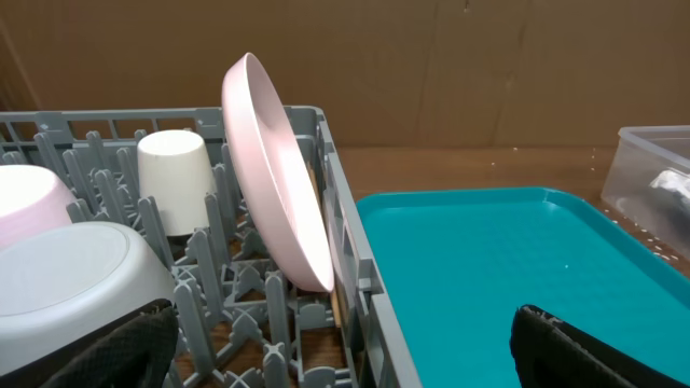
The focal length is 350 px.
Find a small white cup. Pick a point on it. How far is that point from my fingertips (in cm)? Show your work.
Where the fingertips would meet: pixel (342, 318), depth ≈ 9.5 cm
Small white cup: pixel (176, 174), depth ≈ 31.1 cm
Forward = object depth − fingertip depth = 31.1 − 9.5 = 21.6 cm
Right of the fingertips ≈ -15.0 cm
Down from the fingertips ≈ -5.2 cm
Straight-line distance = √(forward² + right² + down²) = √(21.6² + (-15.0)² + (-5.2)²) = 26.8 cm
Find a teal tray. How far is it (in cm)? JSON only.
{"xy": [485, 251], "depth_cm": 37.7}
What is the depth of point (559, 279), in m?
0.342
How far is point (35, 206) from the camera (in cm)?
28.0
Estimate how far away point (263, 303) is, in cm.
28.5
